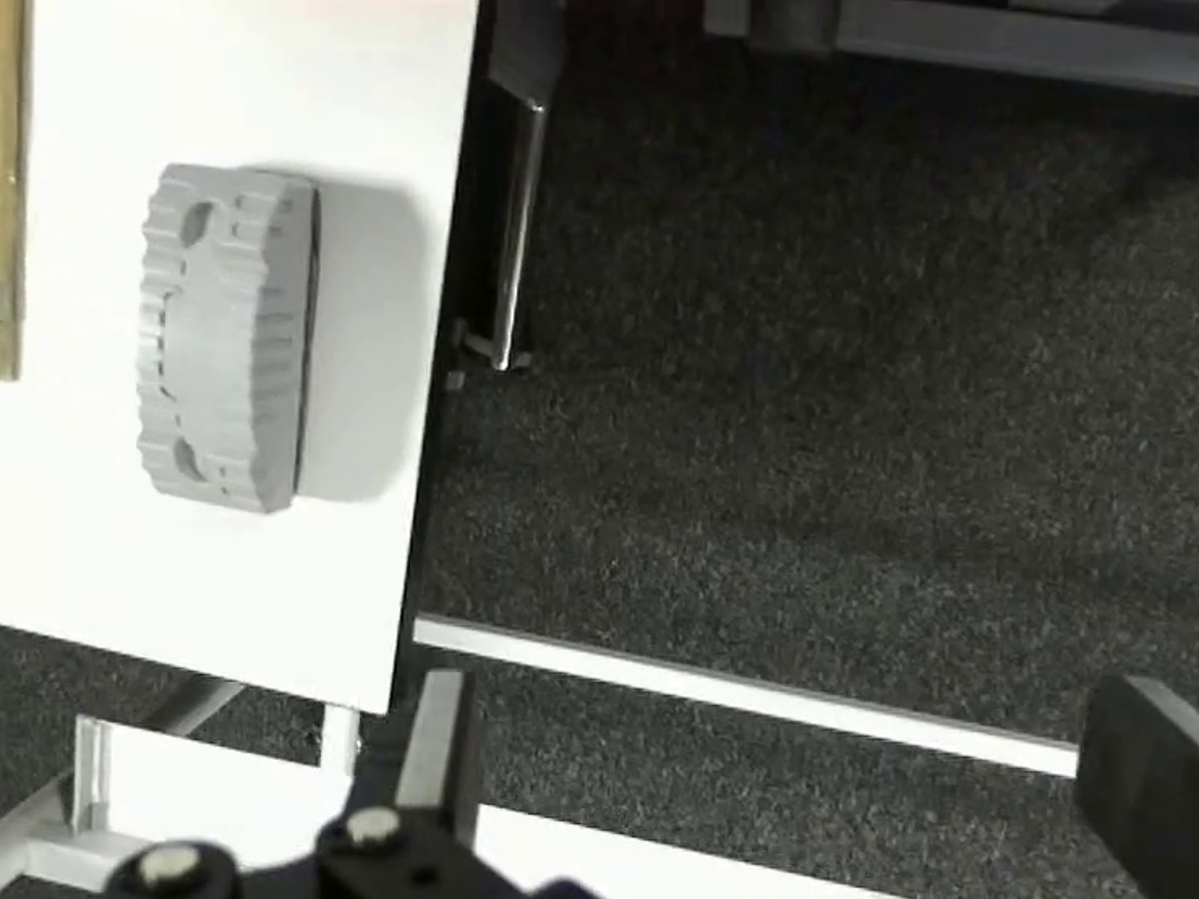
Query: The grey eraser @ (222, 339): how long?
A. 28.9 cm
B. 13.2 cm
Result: B
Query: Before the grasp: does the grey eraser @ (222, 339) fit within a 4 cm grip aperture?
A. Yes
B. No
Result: B
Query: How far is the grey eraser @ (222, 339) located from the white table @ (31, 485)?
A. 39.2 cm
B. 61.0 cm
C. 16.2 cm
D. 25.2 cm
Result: C
